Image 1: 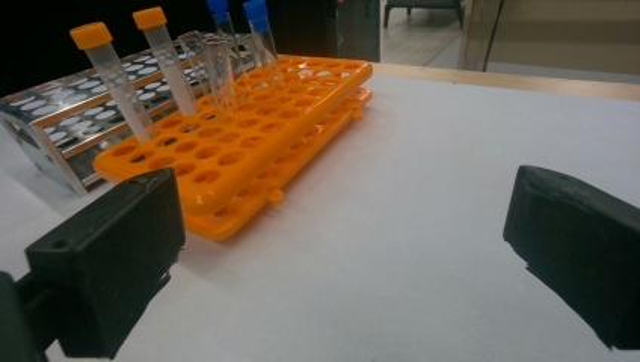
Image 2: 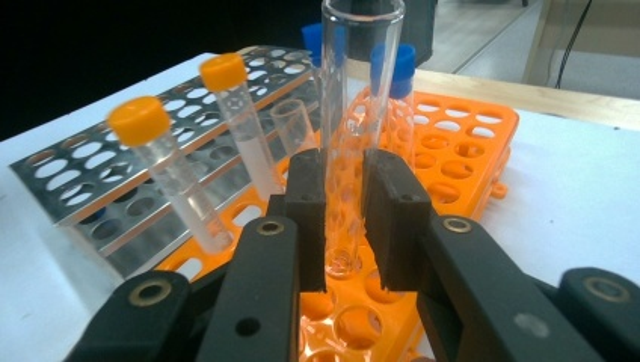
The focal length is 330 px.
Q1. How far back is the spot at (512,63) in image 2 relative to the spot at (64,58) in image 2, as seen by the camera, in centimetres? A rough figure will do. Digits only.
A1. 128

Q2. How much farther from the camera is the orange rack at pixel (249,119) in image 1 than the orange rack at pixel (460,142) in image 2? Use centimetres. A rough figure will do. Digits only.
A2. 5

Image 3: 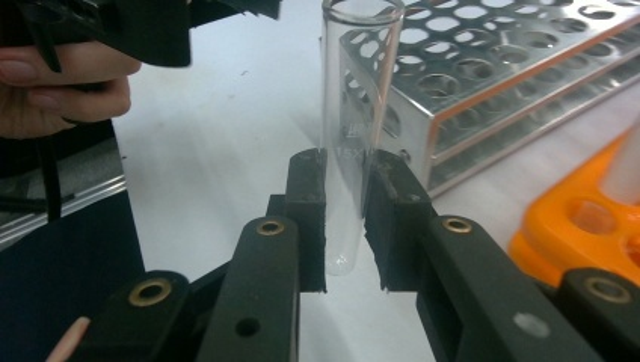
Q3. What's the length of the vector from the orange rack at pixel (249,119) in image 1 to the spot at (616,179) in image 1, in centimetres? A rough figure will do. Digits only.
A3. 27

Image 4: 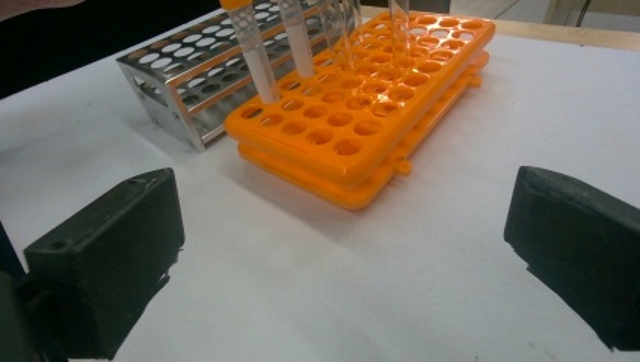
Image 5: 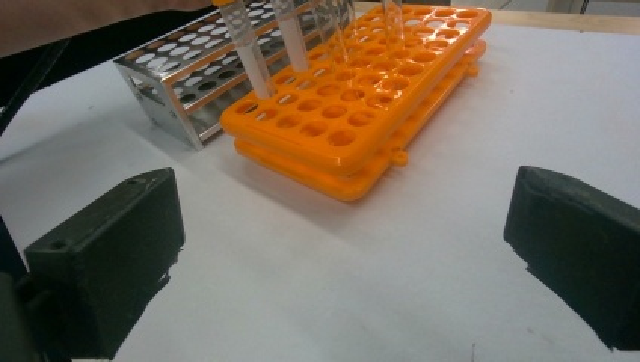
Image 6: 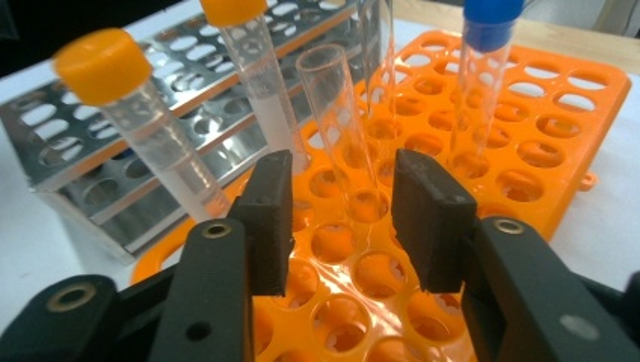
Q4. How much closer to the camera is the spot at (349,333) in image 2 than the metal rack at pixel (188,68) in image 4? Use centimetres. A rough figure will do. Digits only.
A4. 14

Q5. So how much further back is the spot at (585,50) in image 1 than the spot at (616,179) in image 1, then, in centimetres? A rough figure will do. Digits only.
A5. 97

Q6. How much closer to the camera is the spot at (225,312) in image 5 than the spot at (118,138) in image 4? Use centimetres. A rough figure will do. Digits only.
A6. 16

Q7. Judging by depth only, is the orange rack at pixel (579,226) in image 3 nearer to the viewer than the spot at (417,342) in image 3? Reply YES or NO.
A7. YES.

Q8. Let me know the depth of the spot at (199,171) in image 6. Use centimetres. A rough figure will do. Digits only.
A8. 12

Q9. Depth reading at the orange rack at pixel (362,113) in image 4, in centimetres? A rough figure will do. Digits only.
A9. 23

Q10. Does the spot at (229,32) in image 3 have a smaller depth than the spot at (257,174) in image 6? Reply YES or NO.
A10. NO.

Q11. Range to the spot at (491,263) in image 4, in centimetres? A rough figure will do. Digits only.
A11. 19

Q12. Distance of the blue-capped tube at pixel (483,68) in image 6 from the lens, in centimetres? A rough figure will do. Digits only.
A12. 10

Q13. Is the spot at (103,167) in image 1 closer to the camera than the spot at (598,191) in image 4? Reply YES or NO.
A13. NO.

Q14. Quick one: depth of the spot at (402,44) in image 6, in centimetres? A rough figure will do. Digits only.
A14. 32

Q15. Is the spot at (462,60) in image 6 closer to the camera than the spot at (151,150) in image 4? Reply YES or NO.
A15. YES.

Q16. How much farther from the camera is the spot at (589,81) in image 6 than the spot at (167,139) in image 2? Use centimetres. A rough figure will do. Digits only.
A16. 6

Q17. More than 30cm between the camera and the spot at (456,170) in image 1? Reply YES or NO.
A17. NO.

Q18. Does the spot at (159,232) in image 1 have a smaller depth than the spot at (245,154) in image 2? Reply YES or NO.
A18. YES.

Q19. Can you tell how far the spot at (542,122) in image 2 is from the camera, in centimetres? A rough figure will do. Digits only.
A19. 30

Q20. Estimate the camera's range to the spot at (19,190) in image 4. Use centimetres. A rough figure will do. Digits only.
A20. 31

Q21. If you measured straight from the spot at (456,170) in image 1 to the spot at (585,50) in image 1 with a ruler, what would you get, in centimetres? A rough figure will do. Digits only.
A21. 136

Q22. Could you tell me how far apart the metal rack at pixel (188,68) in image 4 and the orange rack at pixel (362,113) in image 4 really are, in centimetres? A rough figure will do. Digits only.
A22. 15

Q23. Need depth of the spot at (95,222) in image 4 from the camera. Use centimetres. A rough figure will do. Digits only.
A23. 6

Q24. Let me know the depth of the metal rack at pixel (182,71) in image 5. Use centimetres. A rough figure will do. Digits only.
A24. 27

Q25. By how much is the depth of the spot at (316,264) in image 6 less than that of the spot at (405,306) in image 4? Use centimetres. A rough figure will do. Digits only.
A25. 5

